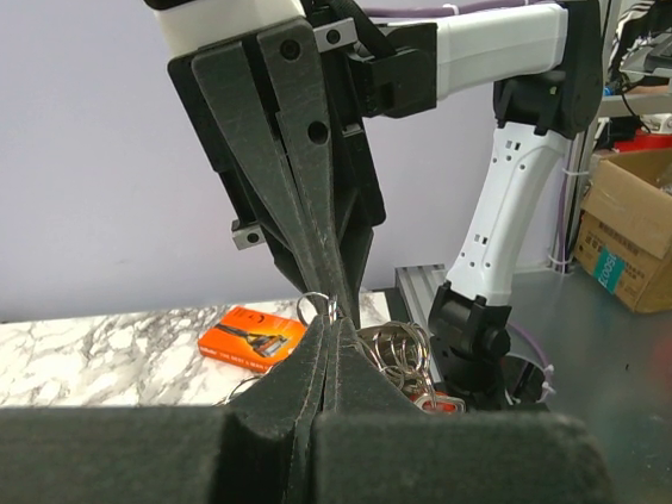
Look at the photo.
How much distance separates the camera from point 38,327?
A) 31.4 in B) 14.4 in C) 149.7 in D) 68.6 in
A
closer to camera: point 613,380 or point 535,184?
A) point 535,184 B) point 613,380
A
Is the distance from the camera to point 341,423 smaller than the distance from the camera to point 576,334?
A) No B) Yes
B
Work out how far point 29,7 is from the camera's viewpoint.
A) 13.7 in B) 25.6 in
B
